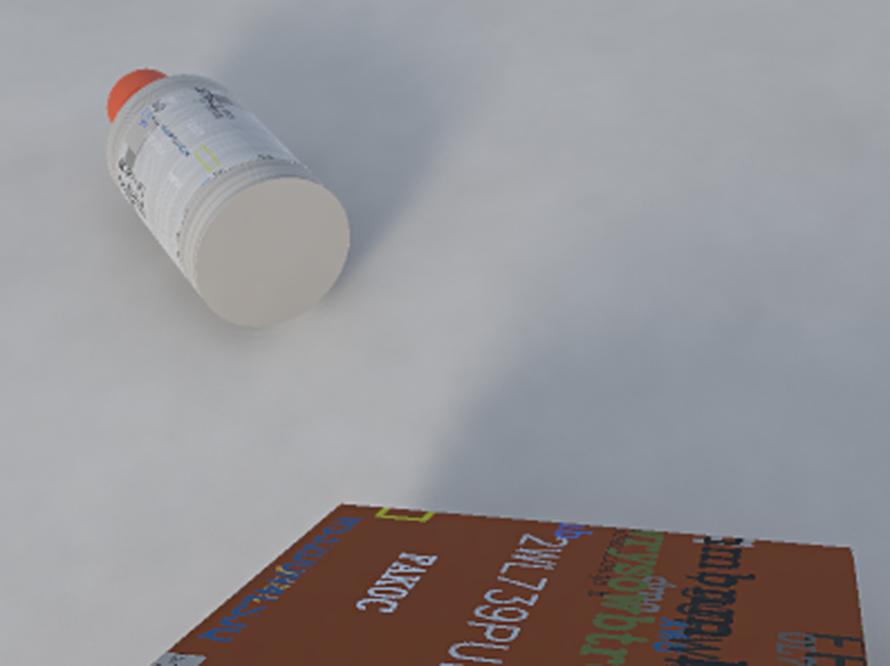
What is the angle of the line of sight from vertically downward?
about 49 degrees
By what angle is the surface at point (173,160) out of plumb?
about 60 degrees
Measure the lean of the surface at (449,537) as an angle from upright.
about 58 degrees
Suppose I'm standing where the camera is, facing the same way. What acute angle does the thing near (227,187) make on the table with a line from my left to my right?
about 60 degrees
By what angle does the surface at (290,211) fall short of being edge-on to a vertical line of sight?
about 0 degrees
